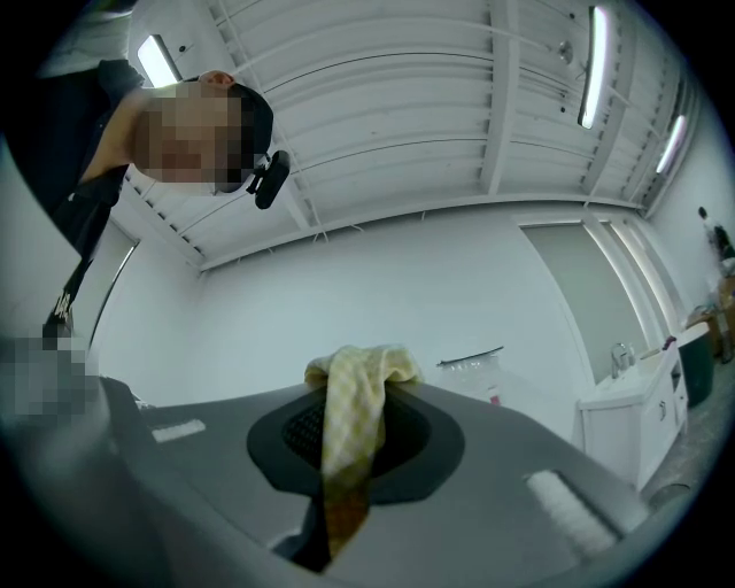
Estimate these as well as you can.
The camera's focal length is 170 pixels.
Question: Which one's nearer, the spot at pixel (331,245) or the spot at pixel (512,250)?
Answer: spot at pixel (512,250)

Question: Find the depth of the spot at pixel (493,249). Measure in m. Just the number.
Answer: 1.28

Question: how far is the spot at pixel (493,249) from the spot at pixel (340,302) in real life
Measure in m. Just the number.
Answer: 1.38

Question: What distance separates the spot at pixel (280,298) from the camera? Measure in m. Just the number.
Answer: 1.54

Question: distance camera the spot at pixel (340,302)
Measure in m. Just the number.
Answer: 1.37

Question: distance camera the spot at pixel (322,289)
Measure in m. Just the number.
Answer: 1.47

